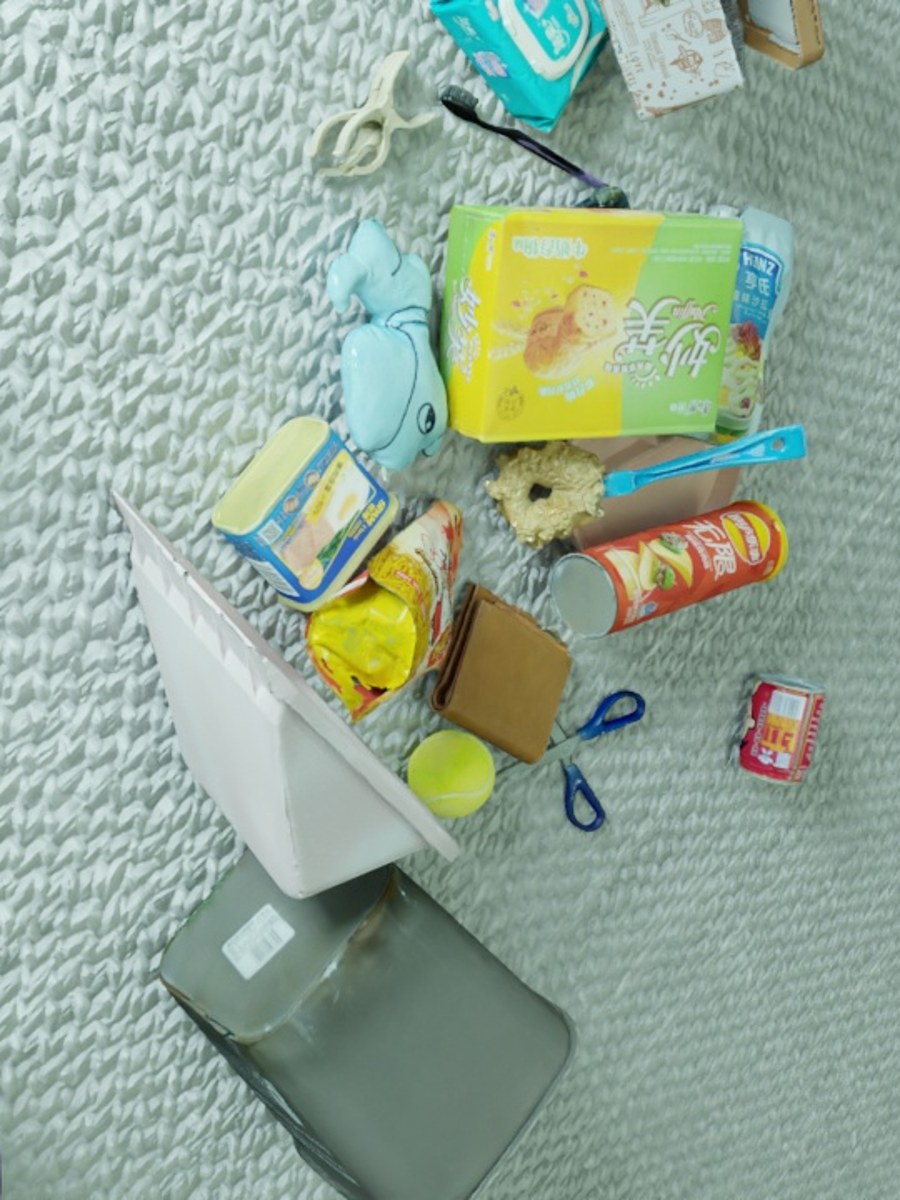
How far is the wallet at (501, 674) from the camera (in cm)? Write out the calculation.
Opposite edges: (526, 613), (480, 739)
Actual size parallel to the image plane ≈ 10.4 cm
Size in the image = √((526 - 480)² + (739 - 613)²) = 134 px
Focal length ≈ 1530 px
Depth = focal length × actual size / size in the image = 1530 × 10.4 / 134 = 118.7 cm
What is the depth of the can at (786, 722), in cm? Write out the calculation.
Opposite edges: (790, 679), (769, 779)
Actual size parallel to the image plane ≈ 9.6 cm
Size in the image = √((790 - 769)² + (779 - 679)²) = 102 px
Depth = focal length × actual size / size in the image = 1530 × 9.6 / 102 = 144.0 cm
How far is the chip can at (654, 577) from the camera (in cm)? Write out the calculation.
Opposite edges: (554, 604), (786, 532)
Actual size parallel to the image plane ≈ 19.3 cm
Size in the image = √((786 - 554)² + (604 - 532)²) = 243 px
Depth = focal length × actual size / size in the image = 1530 × 19.3 / 243 = 121.5 cm
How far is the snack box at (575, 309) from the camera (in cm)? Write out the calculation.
Opposite edges: (443, 322), (731, 322)
Actual size parallel to the image plane ≈ 20.5 cm
Size in the image = 731 - 443 = 288 px
Depth = focal length × actual size / size in the image = 1530 × 20.5 / 288 = 108.9 cm
